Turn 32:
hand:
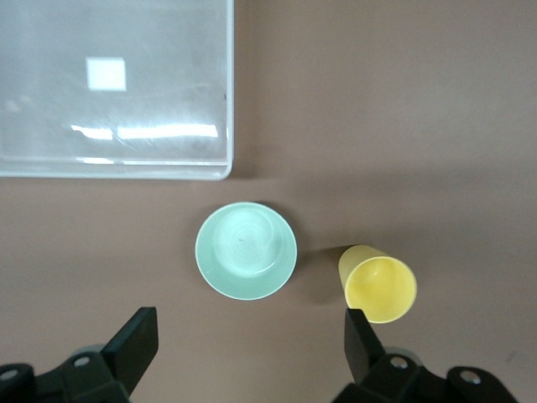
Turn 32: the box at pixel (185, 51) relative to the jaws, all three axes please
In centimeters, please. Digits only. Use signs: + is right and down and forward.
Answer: [-9.3, -22.7, 24.4]
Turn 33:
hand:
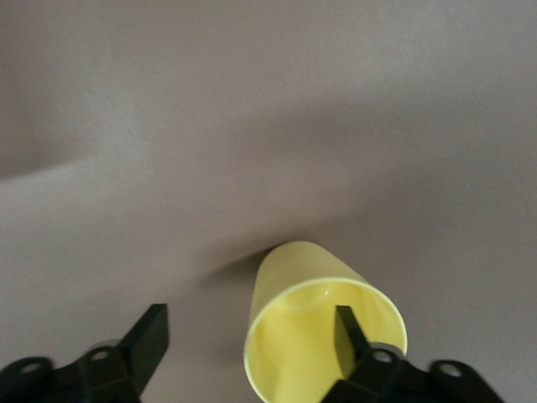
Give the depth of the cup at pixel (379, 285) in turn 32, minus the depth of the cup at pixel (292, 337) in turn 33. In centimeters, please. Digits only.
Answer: 19.9
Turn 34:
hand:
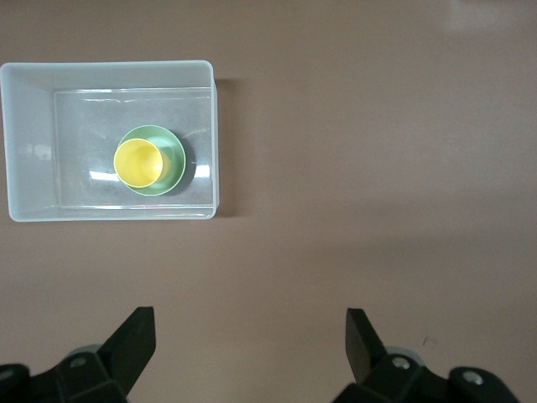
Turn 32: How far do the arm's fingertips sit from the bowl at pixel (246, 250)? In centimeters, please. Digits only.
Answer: 26.3
